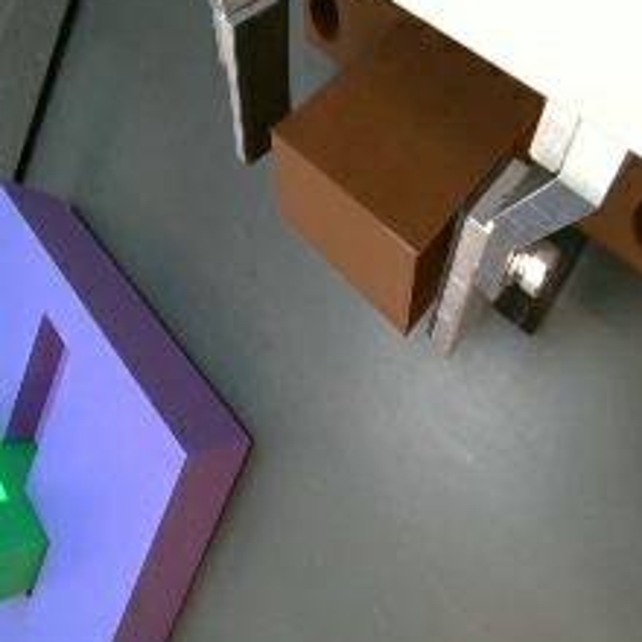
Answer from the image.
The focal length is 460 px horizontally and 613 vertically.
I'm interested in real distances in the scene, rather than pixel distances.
Distance (the spot at (62, 611), the spot at (167, 538)) ... 3.1 inches
the spot at (550, 494) camera distance ... 7.5 inches
the spot at (62, 611) range from camera ... 10.0 inches
